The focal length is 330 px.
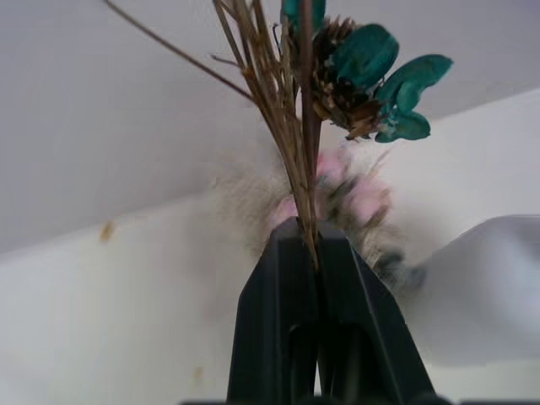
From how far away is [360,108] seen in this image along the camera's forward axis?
0.263 ft

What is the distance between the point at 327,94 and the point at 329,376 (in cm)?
6.2

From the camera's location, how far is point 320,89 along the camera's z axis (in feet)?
0.260

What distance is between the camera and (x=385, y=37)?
0.077 metres

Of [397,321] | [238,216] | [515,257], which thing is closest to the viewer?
[397,321]

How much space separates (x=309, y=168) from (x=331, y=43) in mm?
30

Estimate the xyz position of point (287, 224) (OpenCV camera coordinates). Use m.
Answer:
(0.004, 0.005, 0.083)

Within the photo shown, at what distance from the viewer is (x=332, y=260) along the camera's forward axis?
0.233 ft

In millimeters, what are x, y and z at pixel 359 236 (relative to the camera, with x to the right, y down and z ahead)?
(61, 23, 226)

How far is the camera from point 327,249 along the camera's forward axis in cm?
7.4

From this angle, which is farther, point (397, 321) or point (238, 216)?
point (238, 216)

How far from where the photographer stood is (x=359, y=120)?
81 mm

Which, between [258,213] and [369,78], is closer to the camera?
[369,78]

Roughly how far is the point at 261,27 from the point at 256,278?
58 mm

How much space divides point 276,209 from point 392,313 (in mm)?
209

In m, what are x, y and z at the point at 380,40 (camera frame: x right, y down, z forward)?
(0.026, -0.038, 0.077)

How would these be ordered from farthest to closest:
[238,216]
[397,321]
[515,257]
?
[238,216], [515,257], [397,321]

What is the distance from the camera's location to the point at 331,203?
237 mm

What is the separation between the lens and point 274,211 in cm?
27.2

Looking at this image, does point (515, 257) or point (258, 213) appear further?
point (258, 213)

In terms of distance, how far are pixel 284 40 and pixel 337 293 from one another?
0.191 feet

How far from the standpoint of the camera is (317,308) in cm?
6.4

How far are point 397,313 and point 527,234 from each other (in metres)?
0.154
